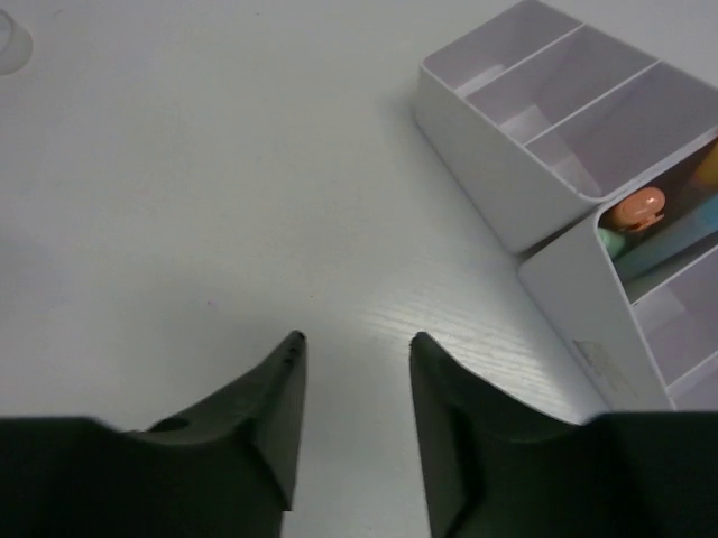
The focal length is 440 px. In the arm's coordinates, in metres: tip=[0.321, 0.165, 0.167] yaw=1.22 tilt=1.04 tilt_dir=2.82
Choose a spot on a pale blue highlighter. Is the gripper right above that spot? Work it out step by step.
Pale blue highlighter: at (699, 223)
Spot straight below the gripper: (372, 351)
Error right in the image: about 0.166 m
Error up in the image: about 0.059 m
Image right, in the arm's axes = (cos(yaw), sin(yaw)) = (cos(1.22), sin(1.22)) = (0.344, 0.939)
Image up, in the arm's axes = (-sin(yaw), cos(yaw)) = (-0.939, 0.344)
Move = error right * image right + error up * image up = 0.166 * (0.344, 0.939) + 0.059 * (-0.939, 0.344) = (0.002, 0.176) m
Goal = tip + move = (0.321, 0.165) + (0.002, 0.176) = (0.323, 0.341) m
Length of the move = sqrt(0.002^2 + 0.176^2) = 0.176 m
Lined up (within 0.02 m)? 0.176 >= 0.02, so no
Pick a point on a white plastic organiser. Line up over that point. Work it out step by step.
White plastic organiser: at (546, 114)
Spot straight below the gripper: (372, 351)
Error right in the image: about 0.138 m
Error up in the image: about 0.181 m
Image right, in the arm's axes = (cos(yaw), sin(yaw)) = (cos(1.22), sin(1.22)) = (0.344, 0.939)
Image up, in the arm's axes = (-sin(yaw), cos(yaw)) = (-0.939, 0.344)
Move = error right * image right + error up * image up = 0.138 * (0.344, 0.939) + 0.181 * (-0.939, 0.344) = (-0.122, 0.192) m
Goal = tip + move = (0.321, 0.165) + (-0.122, 0.192) = (0.199, 0.357) m
Length of the move = sqrt((-0.122)^2 + 0.192^2) = 0.227 m
Lined up to begin with (within 0.02 m)? 0.227 >= 0.02, so no
